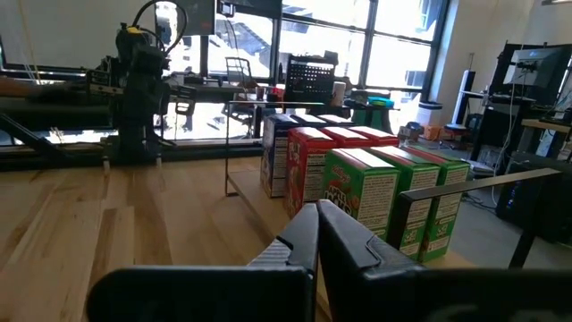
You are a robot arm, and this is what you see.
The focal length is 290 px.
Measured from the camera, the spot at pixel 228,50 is 3.7 m away.
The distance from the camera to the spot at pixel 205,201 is 0.5 m.
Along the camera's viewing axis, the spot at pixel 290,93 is 2.4 m out.
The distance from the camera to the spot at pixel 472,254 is 1.9 m.
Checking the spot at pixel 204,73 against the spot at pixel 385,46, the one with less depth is the spot at pixel 204,73.
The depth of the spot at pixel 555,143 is 2.6 m.
